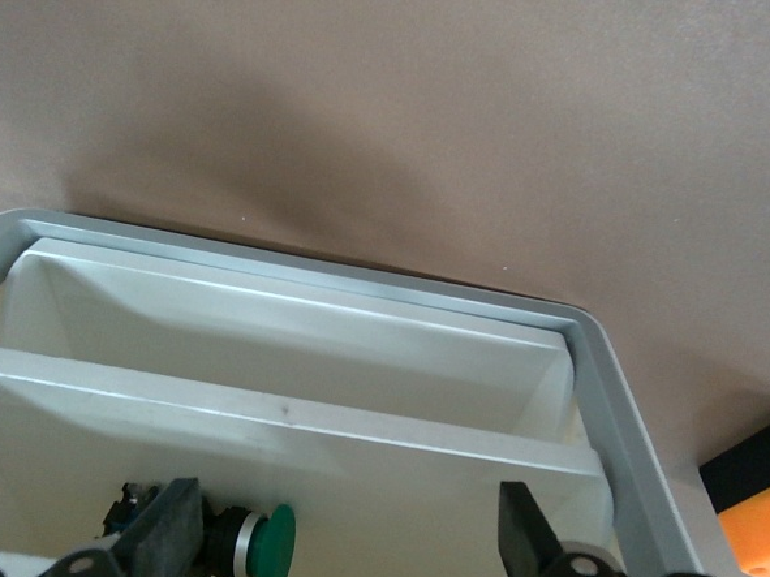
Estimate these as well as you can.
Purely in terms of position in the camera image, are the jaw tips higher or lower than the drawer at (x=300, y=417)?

lower

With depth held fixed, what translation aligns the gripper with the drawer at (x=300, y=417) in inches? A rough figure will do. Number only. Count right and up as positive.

-1, 1

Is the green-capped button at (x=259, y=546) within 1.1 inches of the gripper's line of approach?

no

